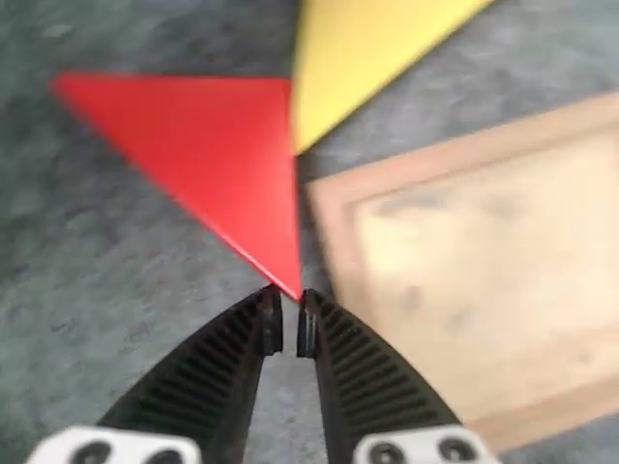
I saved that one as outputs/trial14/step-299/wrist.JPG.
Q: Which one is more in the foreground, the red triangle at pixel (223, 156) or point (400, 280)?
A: red triangle at pixel (223, 156)
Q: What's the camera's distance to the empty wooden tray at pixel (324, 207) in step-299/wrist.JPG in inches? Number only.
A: 5.5
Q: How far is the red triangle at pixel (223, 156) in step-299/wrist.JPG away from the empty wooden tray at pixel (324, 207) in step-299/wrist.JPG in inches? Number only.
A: 1.4
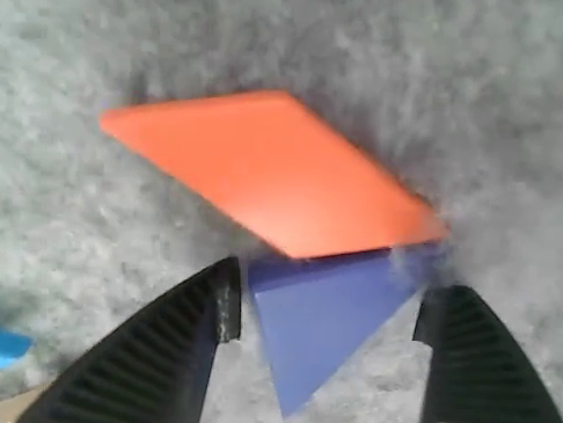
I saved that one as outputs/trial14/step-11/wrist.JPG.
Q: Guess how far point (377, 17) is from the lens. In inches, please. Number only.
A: 3.8
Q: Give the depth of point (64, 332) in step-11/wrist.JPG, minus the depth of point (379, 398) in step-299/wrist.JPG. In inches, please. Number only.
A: 1.8
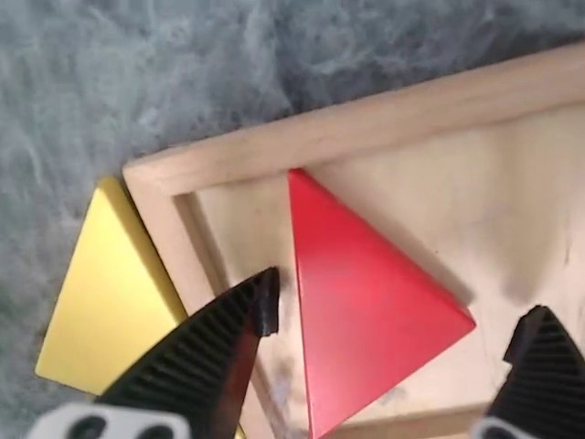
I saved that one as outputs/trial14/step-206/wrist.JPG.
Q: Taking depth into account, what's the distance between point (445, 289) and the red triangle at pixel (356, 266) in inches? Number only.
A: 1.1
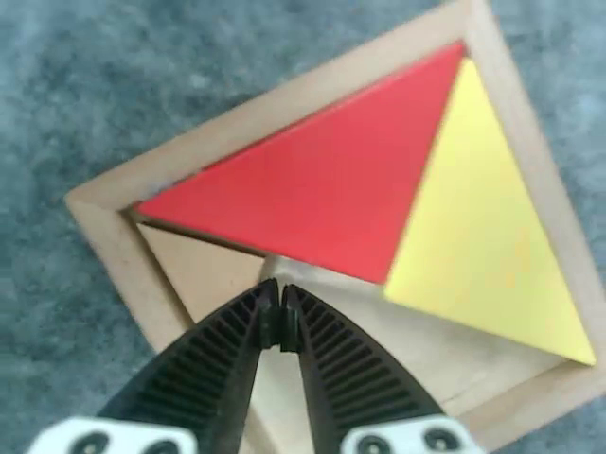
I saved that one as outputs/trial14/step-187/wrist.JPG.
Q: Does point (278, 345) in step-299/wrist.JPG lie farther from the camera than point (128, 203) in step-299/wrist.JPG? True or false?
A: False.
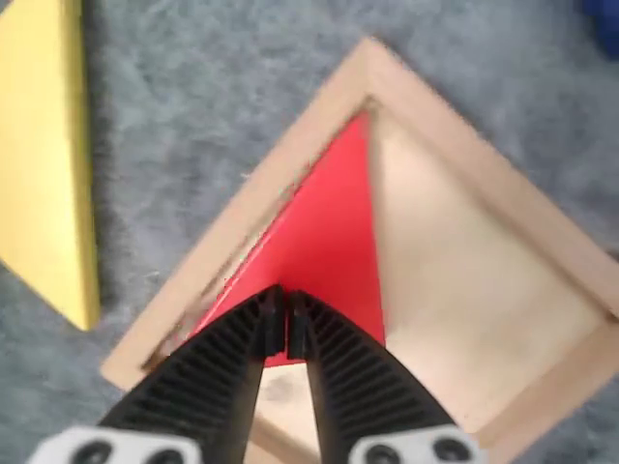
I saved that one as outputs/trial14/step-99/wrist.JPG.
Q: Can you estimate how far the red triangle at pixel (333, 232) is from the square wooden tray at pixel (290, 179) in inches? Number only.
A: 0.7
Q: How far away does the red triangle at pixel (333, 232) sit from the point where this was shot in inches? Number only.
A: 4.7
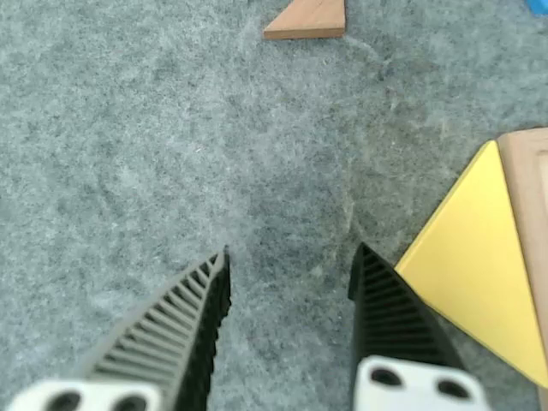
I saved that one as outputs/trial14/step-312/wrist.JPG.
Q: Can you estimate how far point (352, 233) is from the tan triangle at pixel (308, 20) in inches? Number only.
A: 3.3
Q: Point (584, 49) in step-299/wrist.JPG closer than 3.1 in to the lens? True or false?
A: False.
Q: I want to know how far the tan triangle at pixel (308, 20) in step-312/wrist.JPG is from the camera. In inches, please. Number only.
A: 6.0
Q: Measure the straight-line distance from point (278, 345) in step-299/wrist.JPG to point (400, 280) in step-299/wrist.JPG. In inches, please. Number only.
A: 2.3
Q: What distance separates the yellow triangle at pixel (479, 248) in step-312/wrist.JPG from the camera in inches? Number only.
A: 5.6
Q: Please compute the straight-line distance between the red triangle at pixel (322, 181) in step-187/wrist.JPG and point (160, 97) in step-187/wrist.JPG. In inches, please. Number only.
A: 1.9
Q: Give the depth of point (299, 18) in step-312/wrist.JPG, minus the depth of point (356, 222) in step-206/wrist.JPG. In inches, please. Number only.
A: 1.9
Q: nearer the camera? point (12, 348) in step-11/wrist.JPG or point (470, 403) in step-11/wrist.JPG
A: point (470, 403) in step-11/wrist.JPG
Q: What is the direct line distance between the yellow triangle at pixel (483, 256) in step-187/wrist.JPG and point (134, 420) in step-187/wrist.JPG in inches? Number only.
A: 3.9
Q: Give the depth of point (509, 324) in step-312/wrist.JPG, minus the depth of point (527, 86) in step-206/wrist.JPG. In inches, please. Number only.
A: 2.0
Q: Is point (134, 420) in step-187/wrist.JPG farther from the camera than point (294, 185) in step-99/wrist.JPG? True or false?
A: False.
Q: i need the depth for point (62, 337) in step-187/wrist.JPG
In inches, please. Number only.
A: 4.7
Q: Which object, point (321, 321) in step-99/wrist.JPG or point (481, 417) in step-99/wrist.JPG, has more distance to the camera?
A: point (481, 417) in step-99/wrist.JPG
